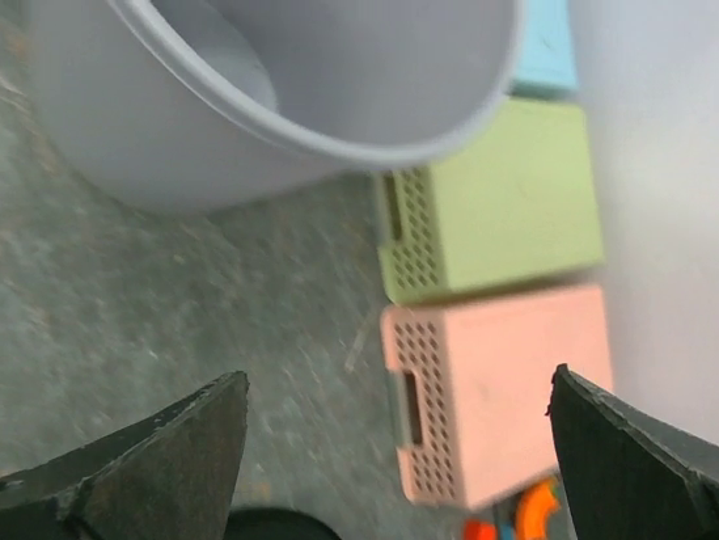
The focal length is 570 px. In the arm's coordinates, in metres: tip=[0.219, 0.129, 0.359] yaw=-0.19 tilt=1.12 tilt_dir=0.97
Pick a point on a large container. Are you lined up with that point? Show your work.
Large container: pixel (227, 98)
Going straight down, the gripper lands at: (104, 368)
Gap right in the image ≈ -0.018 m, ignoring height (the point only appears right of the landing spot because of the viewpoint)
Gap up in the image ≈ 0.103 m
Image right, in the arm's axes = (cos(yaw), sin(yaw)) = (cos(-0.19), sin(-0.19)) = (0.982, -0.189)
Image up, in the arm's axes = (-sin(yaw), cos(yaw)) = (0.189, 0.982)
Move = gap right × image right + gap up × image up = -0.018 × (0.982, -0.189) + 0.103 × (0.189, 0.982) = (0.002, 0.105) m
Goal = tip + move = (0.219, 0.129) + (0.002, 0.105) = (0.221, 0.234) m
Distance to move = √(0.002² + 0.105²) = 0.105 m
Lined up (within 0.02 m)? 0.105 ≥ 0.02, so no
